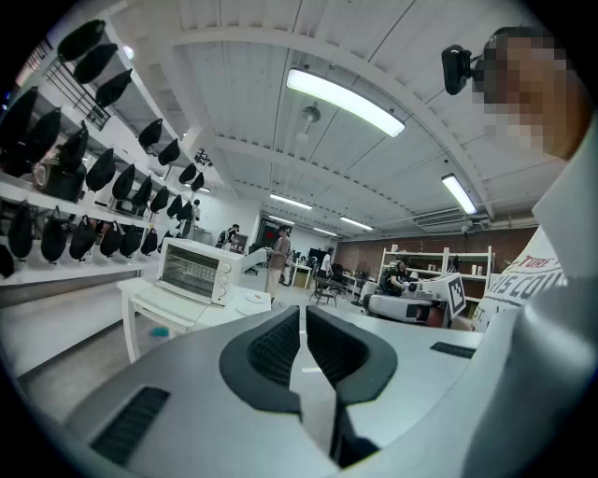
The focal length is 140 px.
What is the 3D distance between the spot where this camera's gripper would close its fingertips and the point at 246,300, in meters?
0.872

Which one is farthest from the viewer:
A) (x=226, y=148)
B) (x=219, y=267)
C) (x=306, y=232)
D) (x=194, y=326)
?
(x=306, y=232)

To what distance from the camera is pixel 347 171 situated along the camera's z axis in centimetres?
248.1

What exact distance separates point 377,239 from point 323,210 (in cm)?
206.2

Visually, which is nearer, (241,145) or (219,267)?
(219,267)

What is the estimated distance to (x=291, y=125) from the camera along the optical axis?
1.721 metres

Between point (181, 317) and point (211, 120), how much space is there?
9.544 ft

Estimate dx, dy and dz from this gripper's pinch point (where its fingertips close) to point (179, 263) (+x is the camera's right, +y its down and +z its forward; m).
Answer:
(-0.763, 0.114, 0.615)

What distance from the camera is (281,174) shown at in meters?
3.220

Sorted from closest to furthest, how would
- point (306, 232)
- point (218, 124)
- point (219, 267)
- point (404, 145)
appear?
point (219, 267) → point (404, 145) → point (218, 124) → point (306, 232)

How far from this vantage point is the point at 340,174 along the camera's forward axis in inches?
104.01

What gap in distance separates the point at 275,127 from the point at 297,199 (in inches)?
104.58

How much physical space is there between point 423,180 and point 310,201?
10.109ft

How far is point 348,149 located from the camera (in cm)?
193.9

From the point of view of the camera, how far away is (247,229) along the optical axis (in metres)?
4.738

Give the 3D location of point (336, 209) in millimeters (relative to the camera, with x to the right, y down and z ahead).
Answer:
(1210, -904, 4453)

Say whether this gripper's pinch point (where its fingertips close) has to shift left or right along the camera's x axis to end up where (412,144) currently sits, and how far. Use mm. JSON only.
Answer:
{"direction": "right", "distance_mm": 1488}

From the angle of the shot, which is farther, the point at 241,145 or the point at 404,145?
the point at 241,145

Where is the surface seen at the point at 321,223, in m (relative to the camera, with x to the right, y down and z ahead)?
(0.797, -0.492, 4.986)

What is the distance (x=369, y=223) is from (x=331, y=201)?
1.552 metres

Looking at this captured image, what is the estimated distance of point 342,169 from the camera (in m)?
2.472

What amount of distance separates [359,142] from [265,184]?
2.948m

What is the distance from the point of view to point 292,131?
1842 mm

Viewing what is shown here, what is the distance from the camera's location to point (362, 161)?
2.088 metres

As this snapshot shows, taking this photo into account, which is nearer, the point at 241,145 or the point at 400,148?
the point at 400,148

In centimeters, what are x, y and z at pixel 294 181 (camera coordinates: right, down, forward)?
(-12.2, -141.1, 341.5)

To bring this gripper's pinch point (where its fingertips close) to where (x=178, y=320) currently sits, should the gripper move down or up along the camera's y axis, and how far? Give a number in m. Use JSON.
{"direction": "down", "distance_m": 0.273}
